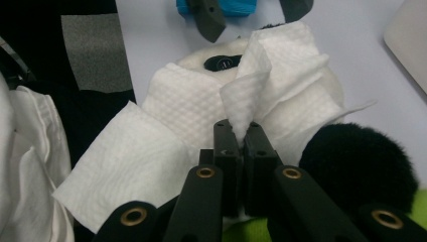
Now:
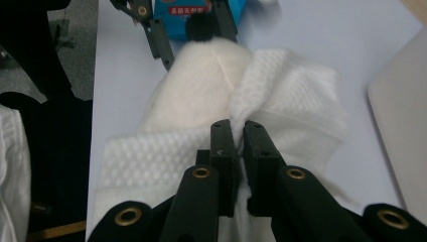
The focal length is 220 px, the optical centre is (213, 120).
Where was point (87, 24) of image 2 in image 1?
[74, 48]
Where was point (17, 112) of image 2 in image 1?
[49, 96]
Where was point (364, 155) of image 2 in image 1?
[397, 90]
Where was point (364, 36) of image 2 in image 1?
[365, 1]
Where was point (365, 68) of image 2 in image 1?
[374, 24]
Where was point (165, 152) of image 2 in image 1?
[255, 56]
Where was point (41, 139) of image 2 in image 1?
[74, 122]
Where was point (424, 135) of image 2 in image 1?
out of view
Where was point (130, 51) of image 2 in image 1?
[157, 29]
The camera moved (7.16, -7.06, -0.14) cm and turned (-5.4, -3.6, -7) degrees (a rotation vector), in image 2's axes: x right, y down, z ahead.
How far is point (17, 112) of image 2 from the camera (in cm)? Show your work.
Match in image 1: (49, 96)
Lens distortion: small
Corrected for the turn = (49, 96) rotated by (5.4, 3.6, 7) degrees = (72, 58)
Parallax in x = 72 - 17 = 55 px
Pixels from centre = 72 - 213 = -141 px
Depth = (focal length × move right - pixels from centre × move ahead) / parallax = (220 × 7.16 - (-141) × (-0.14)) / 55 = (1575.2 - 19.74) / 55 = 1555.46 / 55 = 28.3 cm
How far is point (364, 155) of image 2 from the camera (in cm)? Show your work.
Match in image 1: (397, 90)
Lens distortion: small
Corrected for the turn = (397, 90) rotated by (5.4, 3.6, 7) degrees = (428, 92)
Parallax in x = 428 - 364 = 64 px
Pixels from centre = 428 - 213 = 215 px
Depth = (focal length × move right - pixels from centre × move ahead) / parallax = (220 × 7.16 - 215 × (-0.14)) / 64 = (1575.2 - (-30.1)) / 64 = 1605.3 / 64 = 25.1 cm
